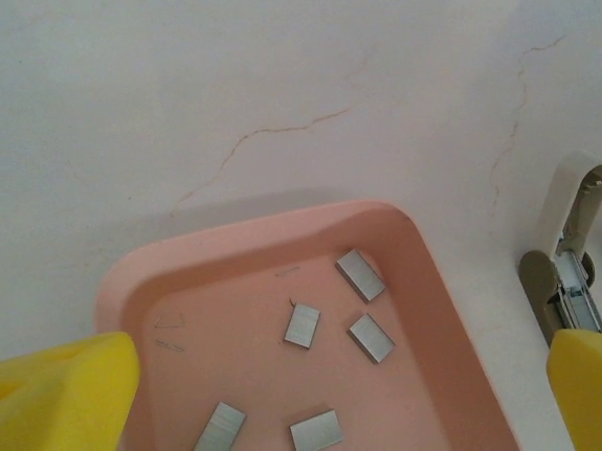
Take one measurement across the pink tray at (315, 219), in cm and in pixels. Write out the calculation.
True size ~ 14.4 cm
Edge pixels: (96, 325), (463, 325)
Apparent size = 463 - 96 = 367 px
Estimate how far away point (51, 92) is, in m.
0.231
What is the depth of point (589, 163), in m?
0.188
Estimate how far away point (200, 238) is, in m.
0.166
